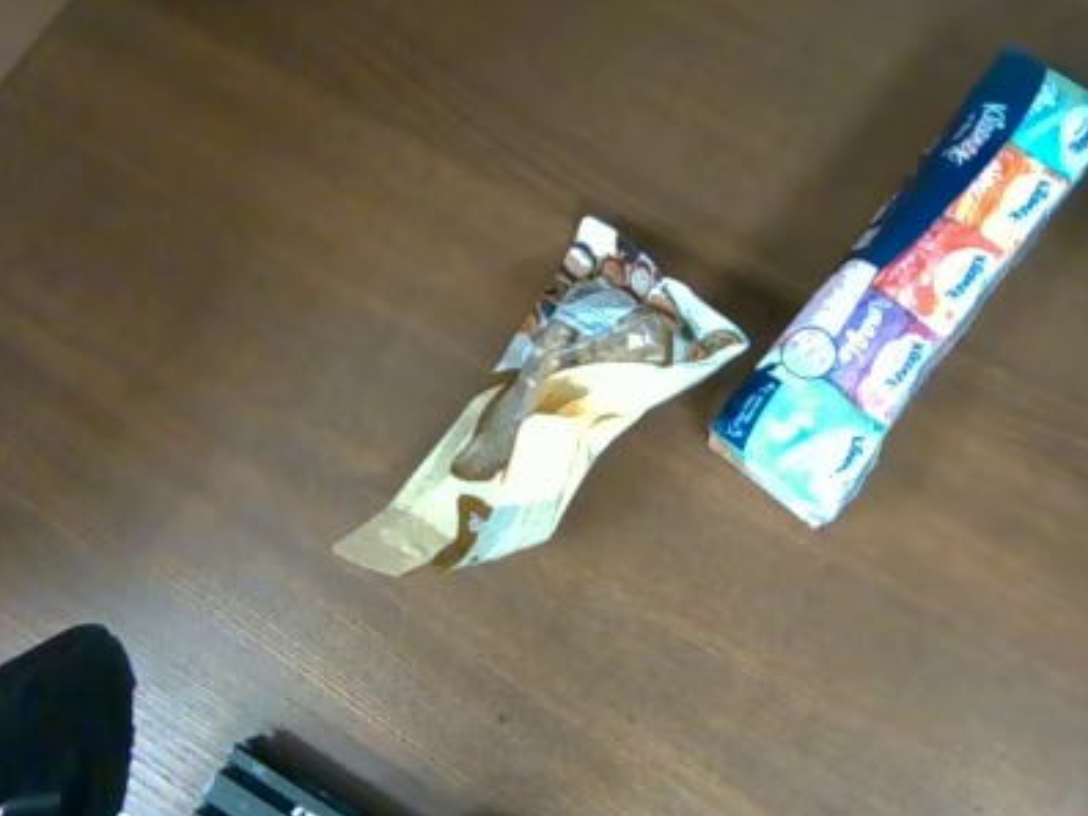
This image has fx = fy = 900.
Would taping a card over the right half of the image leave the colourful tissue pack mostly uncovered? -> no
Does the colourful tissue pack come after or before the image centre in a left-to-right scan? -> after
